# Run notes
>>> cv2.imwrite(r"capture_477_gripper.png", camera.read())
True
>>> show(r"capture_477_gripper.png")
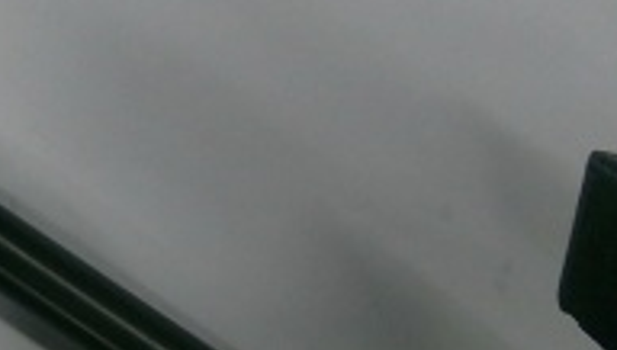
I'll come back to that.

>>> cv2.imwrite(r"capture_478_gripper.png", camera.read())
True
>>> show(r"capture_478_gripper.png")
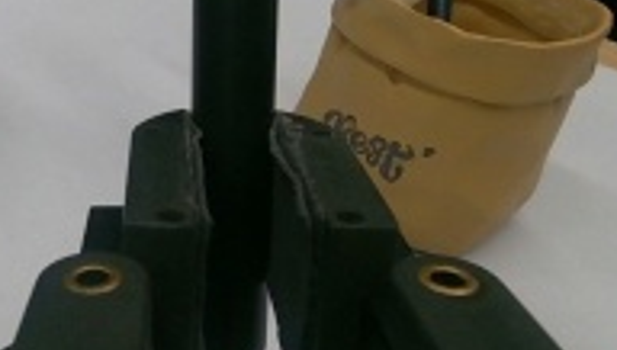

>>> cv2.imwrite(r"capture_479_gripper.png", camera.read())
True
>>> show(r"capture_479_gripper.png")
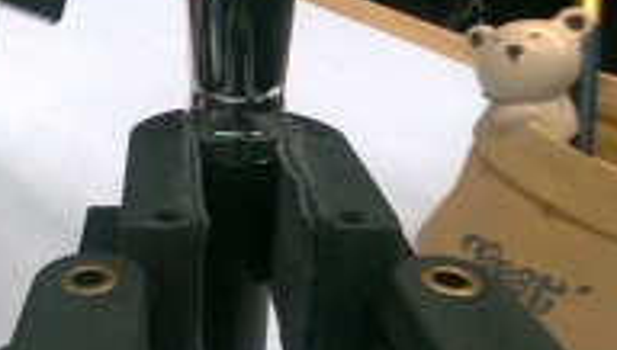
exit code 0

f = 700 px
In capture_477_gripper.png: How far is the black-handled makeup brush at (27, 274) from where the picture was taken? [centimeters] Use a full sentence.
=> The camera is separated from the black-handled makeup brush at (27, 274) by 10.5 centimetres.
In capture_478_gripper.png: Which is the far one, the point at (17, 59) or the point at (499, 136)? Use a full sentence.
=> Out of the point at (17, 59) and the point at (499, 136), the one further from the camera is the point at (17, 59).
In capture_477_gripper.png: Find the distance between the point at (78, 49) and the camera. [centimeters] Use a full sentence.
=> The point at (78, 49) sits 12.3 centimetres from the camera.
